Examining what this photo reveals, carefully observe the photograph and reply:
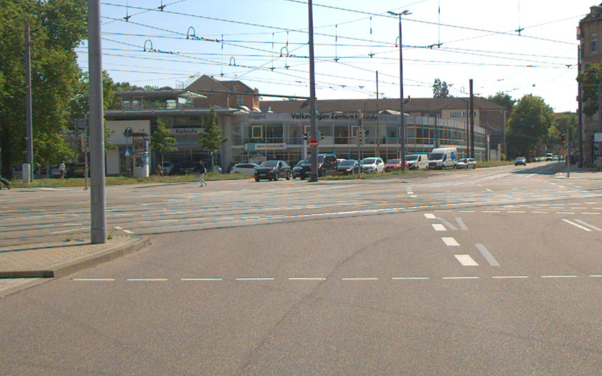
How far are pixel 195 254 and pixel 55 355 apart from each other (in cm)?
732

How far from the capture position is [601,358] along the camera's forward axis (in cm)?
651

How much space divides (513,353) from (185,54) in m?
26.0

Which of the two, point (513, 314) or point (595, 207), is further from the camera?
point (595, 207)

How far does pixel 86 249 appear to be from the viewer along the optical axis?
13.9 metres

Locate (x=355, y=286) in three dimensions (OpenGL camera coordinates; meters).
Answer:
(0.68, -1.18, -10.55)

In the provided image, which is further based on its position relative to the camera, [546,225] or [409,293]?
[546,225]

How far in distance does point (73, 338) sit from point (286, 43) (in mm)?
31135

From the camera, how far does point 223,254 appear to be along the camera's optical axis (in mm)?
14168

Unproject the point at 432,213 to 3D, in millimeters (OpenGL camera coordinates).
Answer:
(3589, -669, -22702)

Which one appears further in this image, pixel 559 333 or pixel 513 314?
pixel 513 314

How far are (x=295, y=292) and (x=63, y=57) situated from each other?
66.3 metres

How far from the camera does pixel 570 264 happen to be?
12.6 metres

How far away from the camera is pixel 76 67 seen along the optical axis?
245 ft

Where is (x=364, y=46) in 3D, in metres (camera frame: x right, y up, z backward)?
(2.31, 4.89, -30.13)

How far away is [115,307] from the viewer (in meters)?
9.10

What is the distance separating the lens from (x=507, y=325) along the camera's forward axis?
785 centimetres

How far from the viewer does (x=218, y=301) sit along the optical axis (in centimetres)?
930

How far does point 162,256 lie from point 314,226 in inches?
232

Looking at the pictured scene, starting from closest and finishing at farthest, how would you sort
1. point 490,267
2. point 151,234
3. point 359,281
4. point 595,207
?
point 359,281 < point 490,267 < point 151,234 < point 595,207

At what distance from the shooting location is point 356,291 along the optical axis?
33.3ft

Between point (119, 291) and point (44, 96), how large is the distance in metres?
66.1

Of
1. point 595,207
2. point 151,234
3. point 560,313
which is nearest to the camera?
point 560,313
